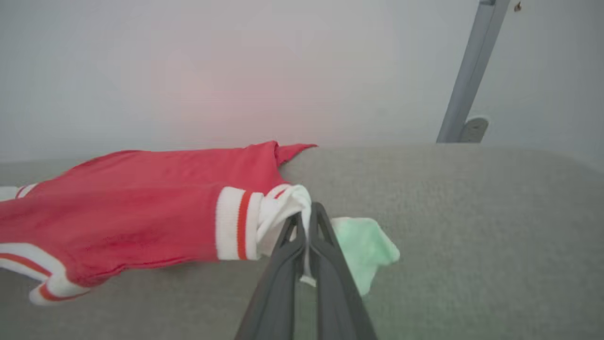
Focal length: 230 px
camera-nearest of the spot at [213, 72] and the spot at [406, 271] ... spot at [406, 271]
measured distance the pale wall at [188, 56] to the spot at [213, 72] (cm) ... 3.8
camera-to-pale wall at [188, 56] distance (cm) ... 33.5
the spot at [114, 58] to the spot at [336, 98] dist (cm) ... 34.1
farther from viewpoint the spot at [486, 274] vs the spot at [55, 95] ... spot at [55, 95]
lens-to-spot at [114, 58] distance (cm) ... 33.6
